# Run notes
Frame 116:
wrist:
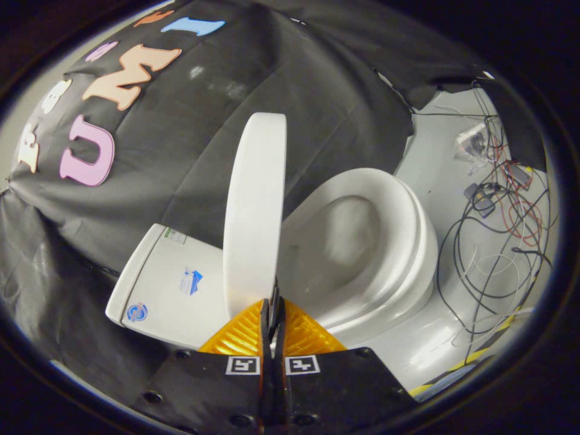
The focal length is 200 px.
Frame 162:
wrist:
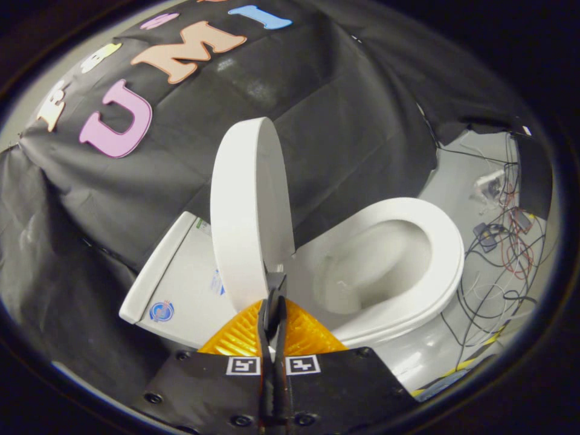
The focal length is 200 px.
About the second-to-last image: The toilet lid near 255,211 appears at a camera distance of 0.12 m.
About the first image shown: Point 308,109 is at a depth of 0.62 m.
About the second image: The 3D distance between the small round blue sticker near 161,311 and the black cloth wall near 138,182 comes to 0.52 m.
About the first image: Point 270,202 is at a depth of 0.12 m.
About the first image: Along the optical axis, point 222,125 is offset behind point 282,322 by 0.47 m.
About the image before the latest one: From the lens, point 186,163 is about 0.58 m away.
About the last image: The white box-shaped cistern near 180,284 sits 0.30 m from the camera.
